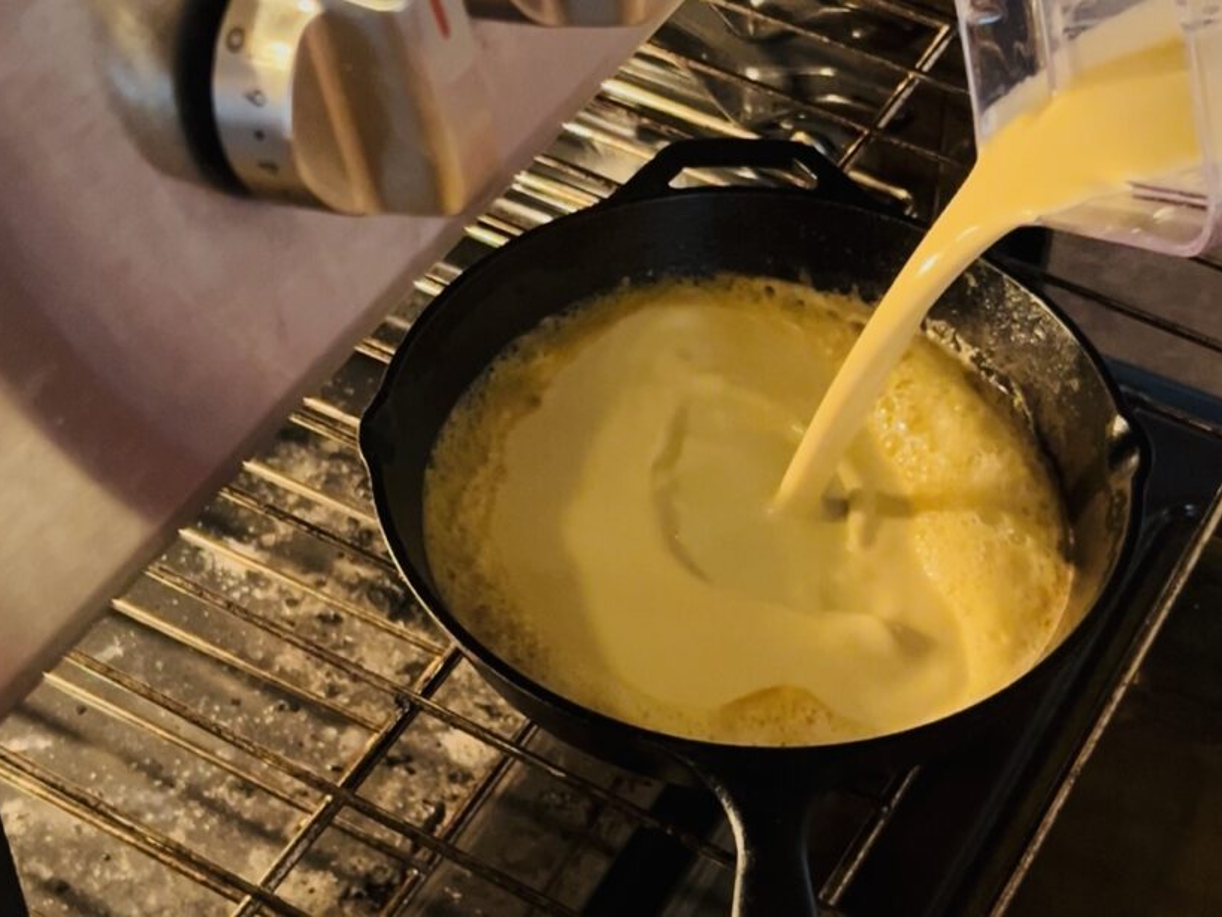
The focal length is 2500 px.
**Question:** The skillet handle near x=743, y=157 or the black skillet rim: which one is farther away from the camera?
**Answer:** The skillet handle, by depth.

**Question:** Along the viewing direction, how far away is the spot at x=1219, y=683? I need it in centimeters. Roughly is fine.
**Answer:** The spot at x=1219, y=683 sits about 114 centimetres away.

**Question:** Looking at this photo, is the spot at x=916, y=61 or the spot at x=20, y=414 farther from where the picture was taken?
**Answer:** The spot at x=916, y=61 is further away.

